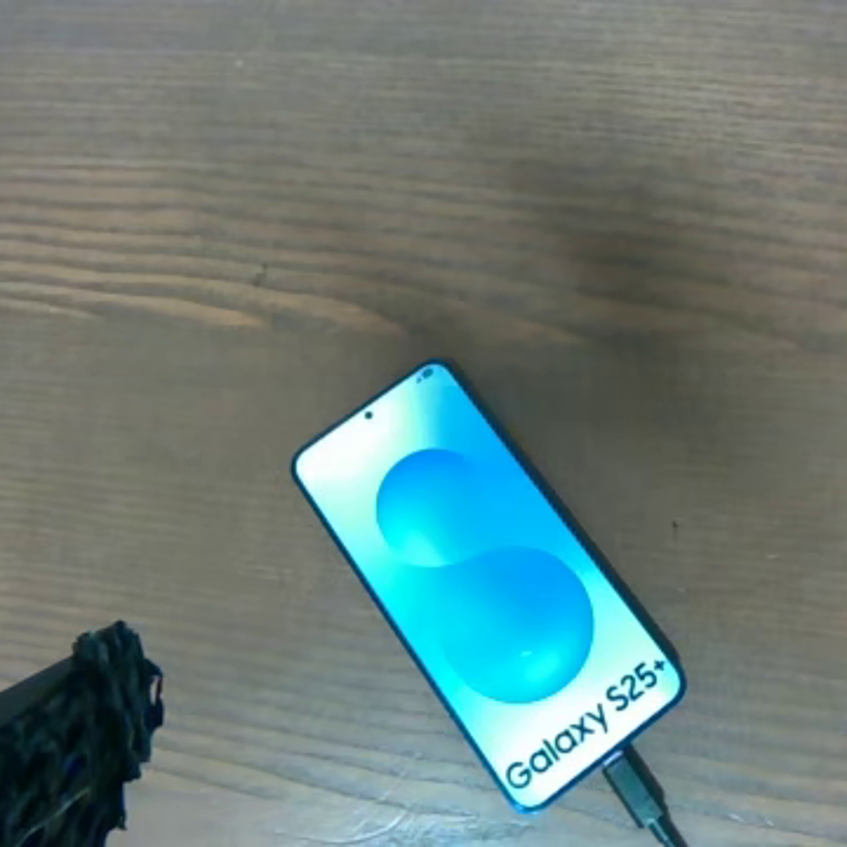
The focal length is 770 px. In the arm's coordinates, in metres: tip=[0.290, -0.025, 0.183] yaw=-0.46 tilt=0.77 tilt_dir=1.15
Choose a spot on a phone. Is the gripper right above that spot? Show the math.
Phone: pixel (539, 650)
Where the gripper would land: (519, 681)
Error right in the image: about 0.007 m
Error up in the image: about 0.010 m
Image right, in the arm's axes = (cos(yaw), sin(yaw)) = (cos(-0.46), sin(-0.46)) = (0.896, -0.444)
Image up, in the arm's axes = (-sin(yaw), cos(yaw)) = (0.444, 0.896)
Move = error right * image right + error up * image up = 0.007 * (0.896, -0.444) + 0.010 * (0.444, 0.896) = (0.011, 0.006) m
Target = tip + move = (0.290, -0.025) + (0.011, 0.006) = (0.301, -0.019) m
Length of the move = sqrt(0.011^2 + 0.006^2) = 0.013 m
Lined up (within 0.02 m)? 0.013 < 0.02, so yes
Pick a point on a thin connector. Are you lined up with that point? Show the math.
Thin connector: pixel (629, 775)
Where the gripper would land: (519, 681)
Error right in the image: about 0.038 m
Error up in the image: about -0.030 m
Image right, in the arm's axes = (cos(yaw), sin(yaw)) = (cos(-0.46), sin(-0.46)) = (0.896, -0.444)
Image up, in the arm's axes = (-sin(yaw), cos(yaw)) = (0.444, 0.896)
Move = error right * image right + error up * image up = 0.038 * (0.896, -0.444) + (-0.030) * (0.444, 0.896) = (0.021, -0.044) m
Target = tip + move = (0.290, -0.025) + (0.021, -0.044) = (0.311, -0.069) m
Length of the move = sqrt(0.021^2 + (-0.044)^2) = 0.049 m
Lined up (within 0.02 m)? 0.049 >= 0.02, so no
